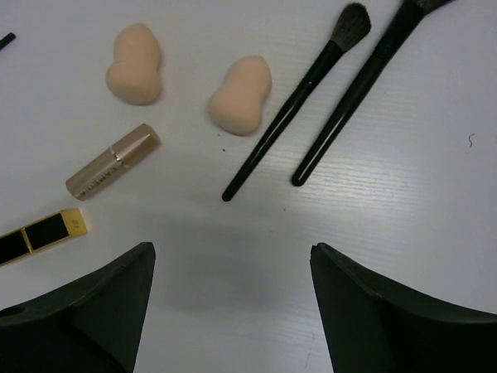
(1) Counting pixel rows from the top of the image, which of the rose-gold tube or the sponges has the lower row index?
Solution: the sponges
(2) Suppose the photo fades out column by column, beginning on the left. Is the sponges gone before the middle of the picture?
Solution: yes
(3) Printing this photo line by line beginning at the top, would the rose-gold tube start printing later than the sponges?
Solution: yes
